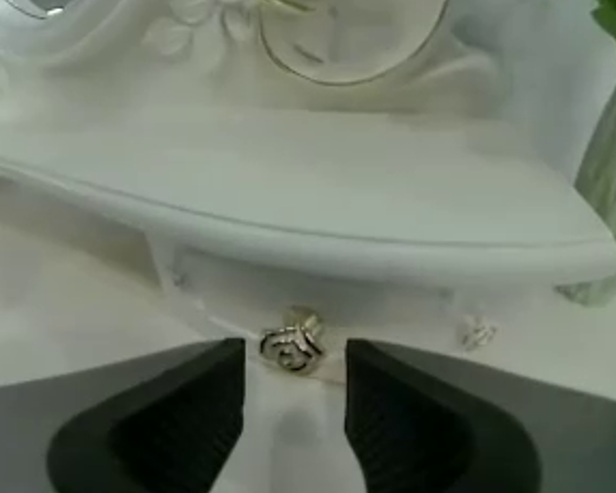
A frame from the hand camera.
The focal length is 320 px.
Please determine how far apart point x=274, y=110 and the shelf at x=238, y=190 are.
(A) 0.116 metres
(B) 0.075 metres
A
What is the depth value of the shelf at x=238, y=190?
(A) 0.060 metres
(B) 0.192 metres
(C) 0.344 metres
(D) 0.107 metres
D
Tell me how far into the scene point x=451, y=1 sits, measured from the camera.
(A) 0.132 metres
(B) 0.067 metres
A
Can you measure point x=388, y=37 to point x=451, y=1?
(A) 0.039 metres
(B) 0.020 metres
A
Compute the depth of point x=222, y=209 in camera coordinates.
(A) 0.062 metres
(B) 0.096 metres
B
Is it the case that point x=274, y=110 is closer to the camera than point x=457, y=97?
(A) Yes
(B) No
B
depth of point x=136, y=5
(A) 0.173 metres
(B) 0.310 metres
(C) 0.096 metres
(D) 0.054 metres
A
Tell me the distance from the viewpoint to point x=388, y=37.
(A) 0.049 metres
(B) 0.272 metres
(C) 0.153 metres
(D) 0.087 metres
C
